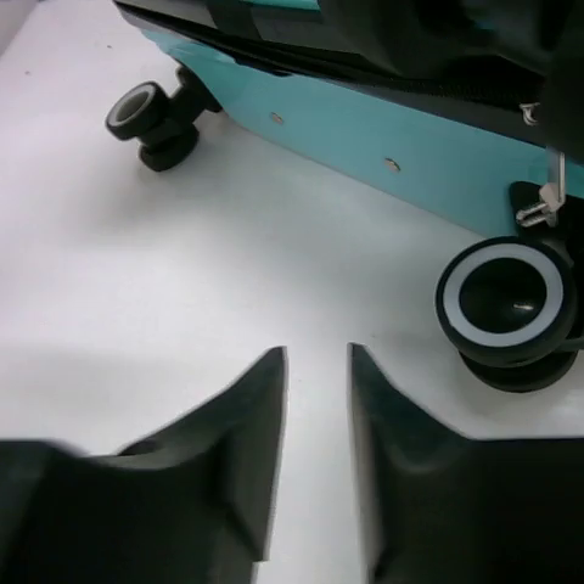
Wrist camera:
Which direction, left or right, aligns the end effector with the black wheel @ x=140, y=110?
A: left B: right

A

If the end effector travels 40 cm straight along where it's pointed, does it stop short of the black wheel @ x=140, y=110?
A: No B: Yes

A

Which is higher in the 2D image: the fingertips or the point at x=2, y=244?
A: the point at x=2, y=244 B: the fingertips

A

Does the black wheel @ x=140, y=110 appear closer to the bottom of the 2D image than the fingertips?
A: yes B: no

B

